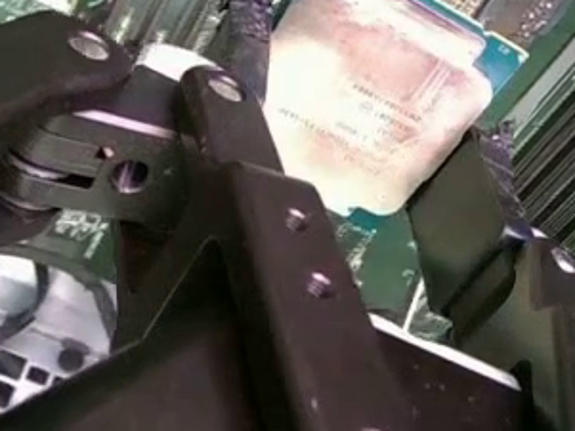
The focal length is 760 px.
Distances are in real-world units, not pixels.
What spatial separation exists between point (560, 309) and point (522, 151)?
0.126 meters

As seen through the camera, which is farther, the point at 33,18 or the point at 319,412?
the point at 33,18

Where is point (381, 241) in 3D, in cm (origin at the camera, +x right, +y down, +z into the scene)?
(3.0, 0.8, 24.7)

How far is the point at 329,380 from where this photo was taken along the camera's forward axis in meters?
0.068

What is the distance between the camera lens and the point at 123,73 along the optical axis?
105 millimetres

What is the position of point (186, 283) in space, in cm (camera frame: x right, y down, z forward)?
(-1.2, 0.8, 9.1)

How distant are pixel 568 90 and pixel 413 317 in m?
0.100

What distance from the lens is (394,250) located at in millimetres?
249

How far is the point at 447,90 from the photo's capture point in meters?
0.140

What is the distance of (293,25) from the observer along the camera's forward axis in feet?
0.439

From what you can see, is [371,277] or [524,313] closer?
[524,313]

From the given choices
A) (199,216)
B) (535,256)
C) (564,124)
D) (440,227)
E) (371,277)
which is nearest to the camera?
(199,216)

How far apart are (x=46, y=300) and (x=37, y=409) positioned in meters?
0.242

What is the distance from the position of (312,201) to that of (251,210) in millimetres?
10

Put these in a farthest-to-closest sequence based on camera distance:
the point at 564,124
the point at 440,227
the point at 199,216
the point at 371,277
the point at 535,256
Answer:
the point at 371,277 → the point at 564,124 → the point at 440,227 → the point at 535,256 → the point at 199,216

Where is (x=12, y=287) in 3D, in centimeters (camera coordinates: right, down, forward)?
(-10.4, 2.7, 29.0)

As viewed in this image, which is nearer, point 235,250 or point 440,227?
point 235,250

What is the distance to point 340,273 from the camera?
8.2 centimetres

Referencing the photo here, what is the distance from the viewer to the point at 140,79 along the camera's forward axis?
112 millimetres

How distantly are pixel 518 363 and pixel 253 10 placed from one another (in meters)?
0.077

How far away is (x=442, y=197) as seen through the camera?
0.149 m

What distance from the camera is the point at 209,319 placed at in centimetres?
7.9

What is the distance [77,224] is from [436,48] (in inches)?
6.03
